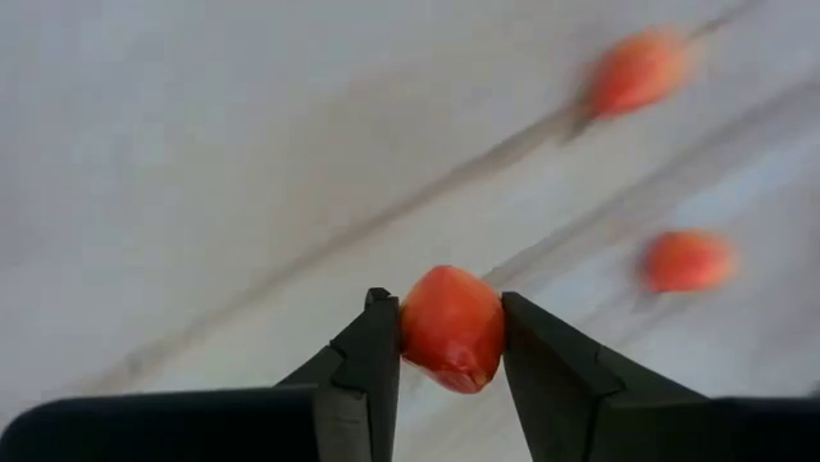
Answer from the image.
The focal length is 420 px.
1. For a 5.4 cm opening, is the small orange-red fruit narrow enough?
yep
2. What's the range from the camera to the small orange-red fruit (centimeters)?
The depth of the small orange-red fruit is 9.5 cm.
